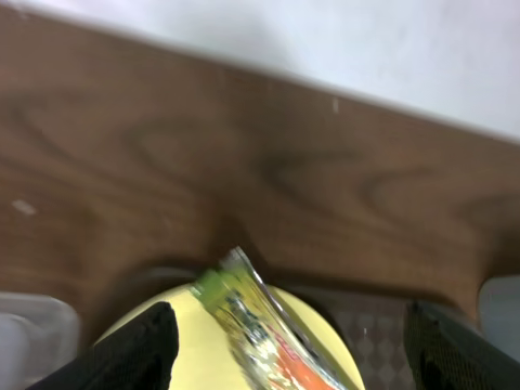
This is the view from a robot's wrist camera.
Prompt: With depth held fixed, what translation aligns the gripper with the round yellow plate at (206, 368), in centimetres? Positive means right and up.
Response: [-4.9, -11.8]

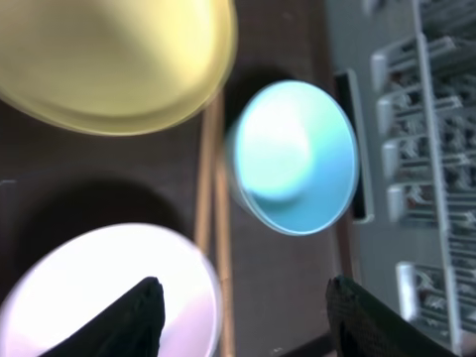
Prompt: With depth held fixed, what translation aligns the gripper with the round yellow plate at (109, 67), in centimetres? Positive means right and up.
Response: [-9.5, +4.3]

